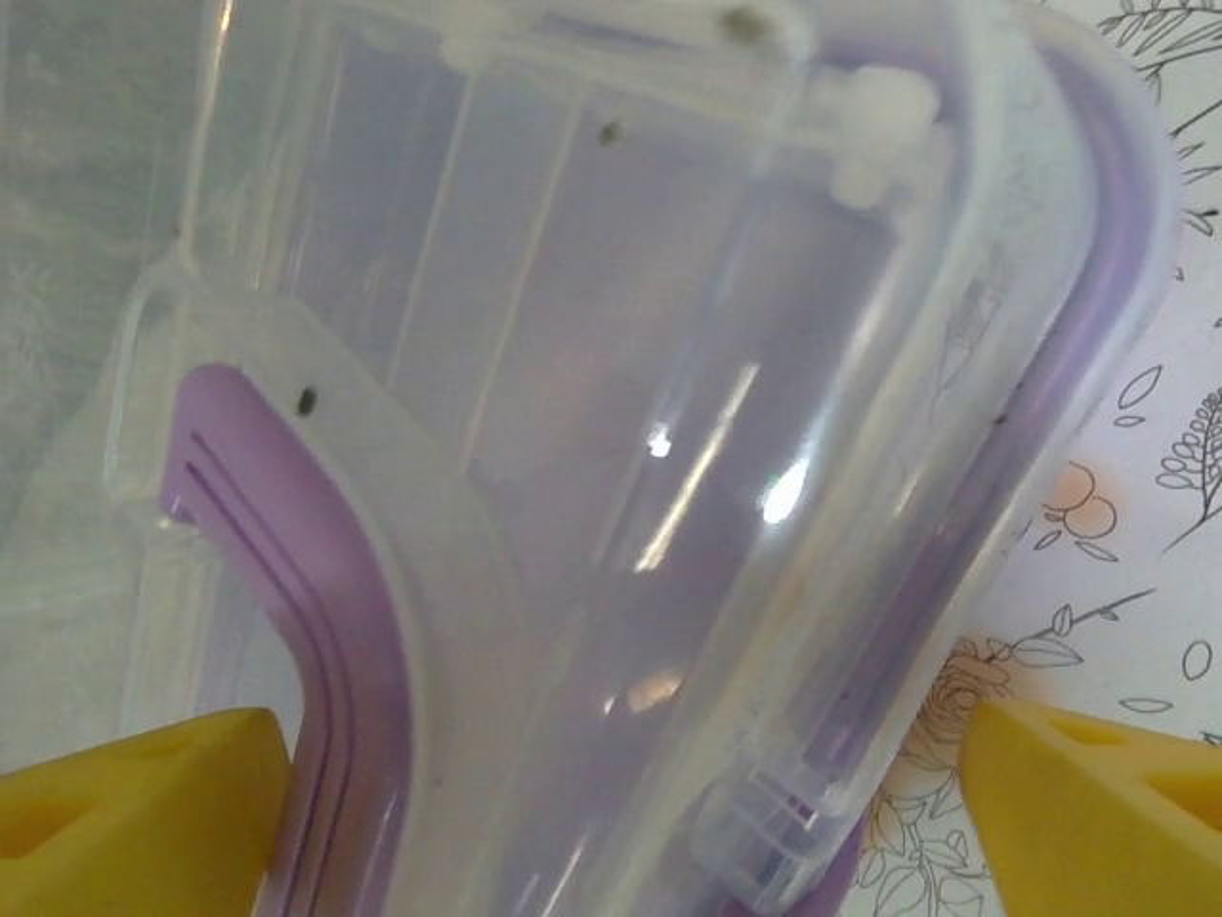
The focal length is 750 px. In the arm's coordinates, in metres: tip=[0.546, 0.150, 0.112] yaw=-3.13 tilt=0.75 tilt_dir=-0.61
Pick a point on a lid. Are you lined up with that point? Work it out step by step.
Lid: at (625, 367)
Where the gripper would land, going straight down: (869, 602)
Error right in the picture ≈ -0.061 m
Error up in the picture ≈ 0.057 m
Picture right, in the arm's axes = (cos(yaw), sin(yaw)) = (cos(-3.13), sin(-3.13)) = (-1.000, -0.012)
Picture up, in the arm's axes = (-sin(yaw), cos(yaw)) = (0.012, -1.000)
Move = error right × picture right + error up × picture up = -0.061 × (-1.000, -0.012) + 0.057 × (0.012, -1.000) = (0.062, -0.056) m
Goal = tip + move = (0.546, 0.150) + (0.062, -0.056) = (0.608, 0.094) m
Distance to move = √(0.062² + (-0.056)²) = 0.084 m
Lined up (within 0.02 m)? 0.084 ≥ 0.02, so no
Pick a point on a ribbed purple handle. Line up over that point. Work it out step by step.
Ribbed purple handle: at (243, 478)
Where the gripper would land, going straight down: (869, 602)
Error right in the picture ≈ -0.030 m
Error up in the picture ≈ 0.034 m
Picture right, in the arm's axes = (cos(yaw), sin(yaw)) = (cos(-3.13), sin(-3.13)) = (-1.000, -0.012)
Picture up, in the arm's axes = (-sin(yaw), cos(yaw)) = (0.012, -1.000)
Move = error right × picture right + error up × picture up = -0.030 × (-1.000, -0.012) + 0.034 × (0.012, -1.000) = (0.030, -0.034) m
Goal = tip + move = (0.546, 0.150) + (0.030, -0.034) = (0.576, 0.116) m
Distance to move = √(0.030² + (-0.034)²) = 0.045 m
Lined up before moving (within 0.02 m)? 0.045 ≥ 0.02, so no
